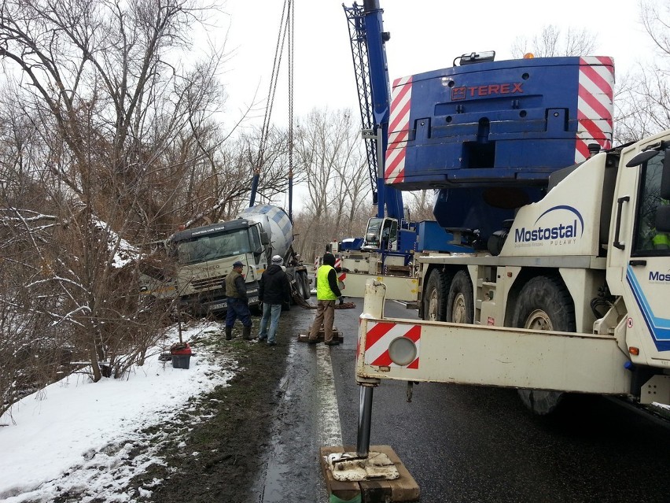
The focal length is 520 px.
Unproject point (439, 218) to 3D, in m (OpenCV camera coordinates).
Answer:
(1.53, -0.48, 7.55)

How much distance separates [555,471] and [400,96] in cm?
478

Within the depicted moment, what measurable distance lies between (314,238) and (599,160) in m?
59.0

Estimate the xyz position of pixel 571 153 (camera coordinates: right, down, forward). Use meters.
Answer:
(2.59, -1.07, 5.65)

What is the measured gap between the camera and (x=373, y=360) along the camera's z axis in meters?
3.35

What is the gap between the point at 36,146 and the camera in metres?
6.68

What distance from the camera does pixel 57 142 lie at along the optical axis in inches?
230

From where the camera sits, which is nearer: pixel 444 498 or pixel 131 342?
pixel 444 498

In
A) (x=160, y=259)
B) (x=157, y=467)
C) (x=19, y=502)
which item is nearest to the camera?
(x=19, y=502)

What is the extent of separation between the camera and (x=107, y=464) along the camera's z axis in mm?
3881

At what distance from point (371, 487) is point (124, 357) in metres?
4.25

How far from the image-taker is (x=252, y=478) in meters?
3.80

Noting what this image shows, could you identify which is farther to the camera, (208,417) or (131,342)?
(131,342)

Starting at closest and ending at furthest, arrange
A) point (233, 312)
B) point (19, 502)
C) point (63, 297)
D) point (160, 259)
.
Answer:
point (19, 502) < point (63, 297) < point (160, 259) < point (233, 312)

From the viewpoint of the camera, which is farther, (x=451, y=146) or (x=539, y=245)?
(x=451, y=146)

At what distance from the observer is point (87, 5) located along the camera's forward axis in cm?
1274

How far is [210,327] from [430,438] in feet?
25.3

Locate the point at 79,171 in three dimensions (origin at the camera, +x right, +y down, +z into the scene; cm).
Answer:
(-288, -89, 581)

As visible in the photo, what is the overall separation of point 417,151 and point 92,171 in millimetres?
3801

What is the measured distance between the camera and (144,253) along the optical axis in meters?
6.68

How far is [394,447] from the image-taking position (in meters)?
4.39

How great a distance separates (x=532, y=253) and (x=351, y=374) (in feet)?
10.7

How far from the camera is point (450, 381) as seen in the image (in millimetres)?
3396
